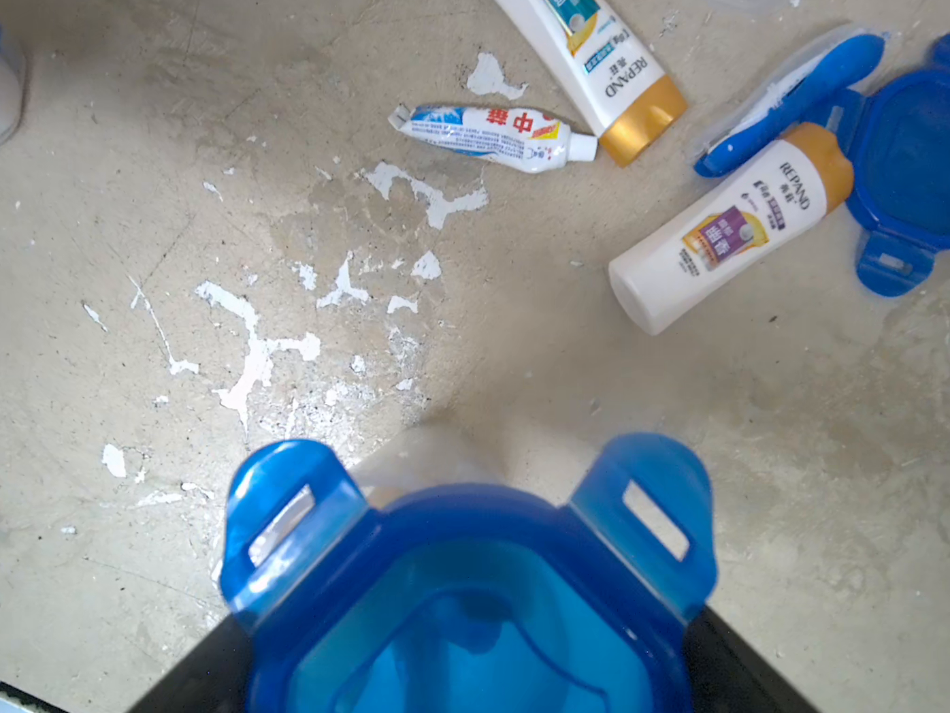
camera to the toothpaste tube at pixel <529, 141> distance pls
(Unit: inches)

9.1

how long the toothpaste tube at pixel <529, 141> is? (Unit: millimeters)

90

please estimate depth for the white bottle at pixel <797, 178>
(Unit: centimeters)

21.5

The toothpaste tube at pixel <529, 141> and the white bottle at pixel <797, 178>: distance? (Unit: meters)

0.126

